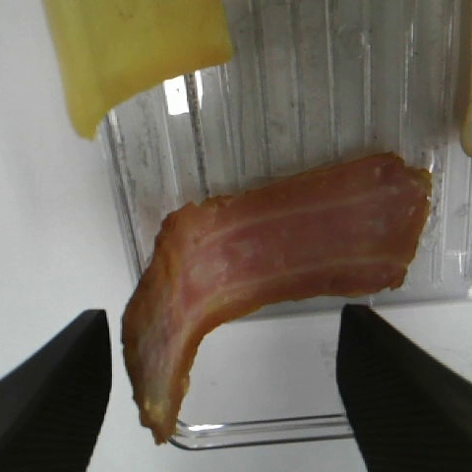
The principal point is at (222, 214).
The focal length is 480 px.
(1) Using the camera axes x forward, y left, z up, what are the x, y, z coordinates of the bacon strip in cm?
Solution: 15.7, -3.6, -0.5
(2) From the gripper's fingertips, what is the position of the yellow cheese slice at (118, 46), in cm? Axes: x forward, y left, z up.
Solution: -1.5, 2.2, 6.8
